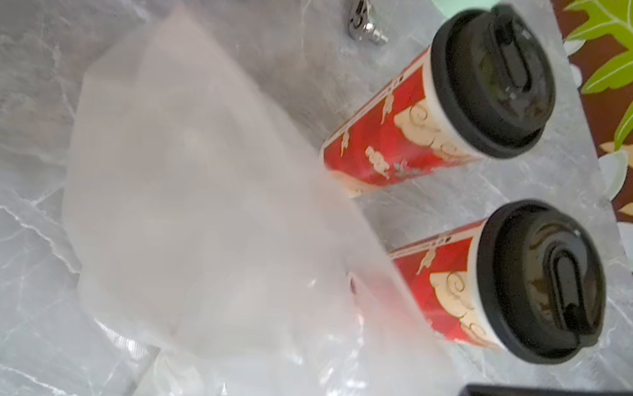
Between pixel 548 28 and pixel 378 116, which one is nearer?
pixel 378 116

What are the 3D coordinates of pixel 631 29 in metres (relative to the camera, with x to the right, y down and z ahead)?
(0.424, -0.212, 0.637)

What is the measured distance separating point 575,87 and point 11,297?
0.699 m

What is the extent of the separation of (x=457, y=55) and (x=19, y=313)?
0.313m

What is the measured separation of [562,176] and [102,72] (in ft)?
1.785

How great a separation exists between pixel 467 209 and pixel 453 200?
20 millimetres

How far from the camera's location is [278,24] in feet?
1.382

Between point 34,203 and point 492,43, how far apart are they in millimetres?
310

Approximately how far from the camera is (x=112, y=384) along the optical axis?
287 mm

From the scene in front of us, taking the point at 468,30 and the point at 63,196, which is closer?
the point at 468,30

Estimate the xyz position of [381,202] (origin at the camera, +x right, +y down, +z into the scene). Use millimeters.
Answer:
(62, 6, 437)

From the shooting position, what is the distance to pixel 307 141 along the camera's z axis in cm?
41.0

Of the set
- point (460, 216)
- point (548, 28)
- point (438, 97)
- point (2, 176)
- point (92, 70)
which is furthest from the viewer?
point (548, 28)

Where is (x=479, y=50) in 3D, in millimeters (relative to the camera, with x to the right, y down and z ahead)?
(90, -77, 258)

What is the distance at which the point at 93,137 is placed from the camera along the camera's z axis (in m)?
0.316

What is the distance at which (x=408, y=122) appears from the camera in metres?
0.295

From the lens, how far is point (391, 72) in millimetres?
479

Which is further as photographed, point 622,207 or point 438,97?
point 622,207

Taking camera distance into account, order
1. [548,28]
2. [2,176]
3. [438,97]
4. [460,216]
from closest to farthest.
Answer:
1. [438,97]
2. [2,176]
3. [460,216]
4. [548,28]

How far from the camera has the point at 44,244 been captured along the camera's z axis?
286mm

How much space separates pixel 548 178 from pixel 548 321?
1.243ft

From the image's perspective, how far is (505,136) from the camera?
0.870 ft

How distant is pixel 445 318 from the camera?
0.282 meters
